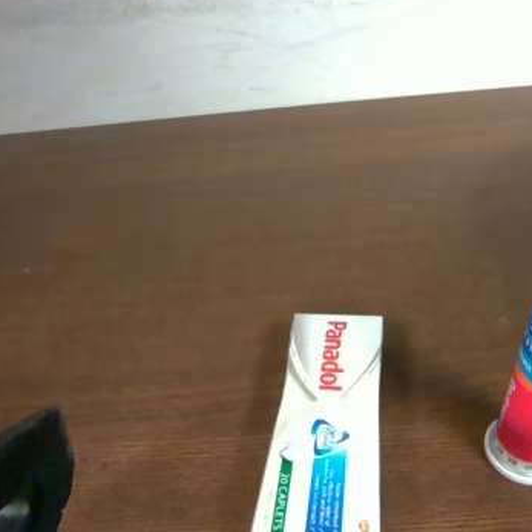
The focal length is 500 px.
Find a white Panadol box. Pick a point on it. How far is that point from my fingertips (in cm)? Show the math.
Where the fingertips would meet: at (311, 433), depth ≈ 9.5 cm
White Panadol box: at (319, 491), depth ≈ 20.3 cm
Ahead = object depth - fingertip depth = 20.3 - 9.5 = 10.8 cm
Right of the fingertips ≈ 0.2 cm
Down from the fingertips ≈ 6.2 cm
Distance = √(ahead² + right² + down²) = √(10.8² + 0.2² + 6.2²) = 12.5 cm
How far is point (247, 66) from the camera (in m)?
0.560
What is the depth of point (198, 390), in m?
0.283
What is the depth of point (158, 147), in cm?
53.3
